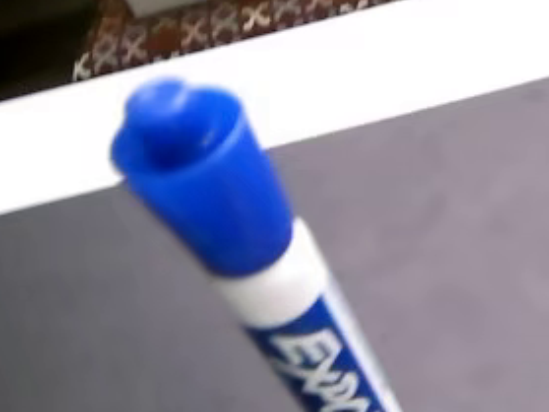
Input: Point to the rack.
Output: Can't see any rack
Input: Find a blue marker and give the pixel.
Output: (x=268, y=294)
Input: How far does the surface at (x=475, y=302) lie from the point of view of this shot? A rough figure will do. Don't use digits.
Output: One hundred ninety millimetres
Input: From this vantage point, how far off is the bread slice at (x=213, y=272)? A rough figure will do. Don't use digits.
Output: Not found
